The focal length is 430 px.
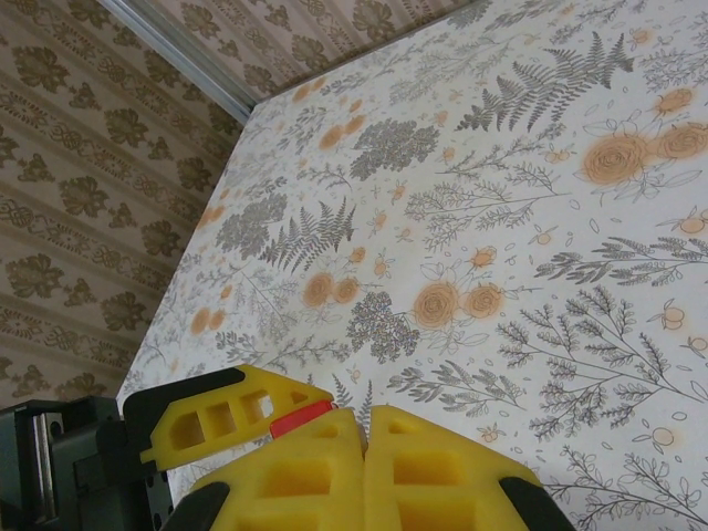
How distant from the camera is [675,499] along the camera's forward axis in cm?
21.3

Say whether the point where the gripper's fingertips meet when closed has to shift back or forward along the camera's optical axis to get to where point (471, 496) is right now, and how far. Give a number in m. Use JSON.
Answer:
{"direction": "back", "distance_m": 0.034}

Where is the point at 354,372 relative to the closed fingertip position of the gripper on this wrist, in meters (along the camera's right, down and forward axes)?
(-0.004, 0.058, 0.285)

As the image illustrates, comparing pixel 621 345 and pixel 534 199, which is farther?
pixel 534 199

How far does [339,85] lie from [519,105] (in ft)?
1.08

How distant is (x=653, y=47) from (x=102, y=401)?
439mm

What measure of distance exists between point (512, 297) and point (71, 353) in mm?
666

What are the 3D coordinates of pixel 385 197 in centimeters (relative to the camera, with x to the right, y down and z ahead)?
(3.0, -7.2, 46.1)

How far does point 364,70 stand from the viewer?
2.040 ft

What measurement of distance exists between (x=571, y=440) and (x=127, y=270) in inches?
27.86

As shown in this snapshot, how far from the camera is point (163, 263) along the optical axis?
0.77 m

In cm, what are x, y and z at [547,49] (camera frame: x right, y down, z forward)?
(18.4, -20.9, 41.4)

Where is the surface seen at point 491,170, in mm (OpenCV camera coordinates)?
(120, -84, 386)

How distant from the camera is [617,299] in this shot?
272 millimetres

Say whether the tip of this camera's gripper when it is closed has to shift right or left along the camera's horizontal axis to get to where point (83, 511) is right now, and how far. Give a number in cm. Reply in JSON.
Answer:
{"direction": "left", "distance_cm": 8.3}

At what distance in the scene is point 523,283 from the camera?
0.32 m

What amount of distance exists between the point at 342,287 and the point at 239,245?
23.7 centimetres

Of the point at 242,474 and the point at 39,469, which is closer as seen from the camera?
the point at 242,474

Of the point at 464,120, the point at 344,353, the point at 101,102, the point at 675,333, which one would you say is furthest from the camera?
the point at 101,102

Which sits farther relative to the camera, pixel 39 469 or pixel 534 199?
pixel 534 199

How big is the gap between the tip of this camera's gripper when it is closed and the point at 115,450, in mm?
88

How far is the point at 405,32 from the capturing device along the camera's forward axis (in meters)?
0.64

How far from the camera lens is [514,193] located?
0.36m

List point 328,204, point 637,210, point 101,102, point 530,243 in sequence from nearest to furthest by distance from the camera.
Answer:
1. point 637,210
2. point 530,243
3. point 328,204
4. point 101,102

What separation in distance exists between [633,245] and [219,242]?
54.0 centimetres

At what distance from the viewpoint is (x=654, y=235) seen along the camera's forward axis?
0.28 meters

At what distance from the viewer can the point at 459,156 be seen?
16.53 inches
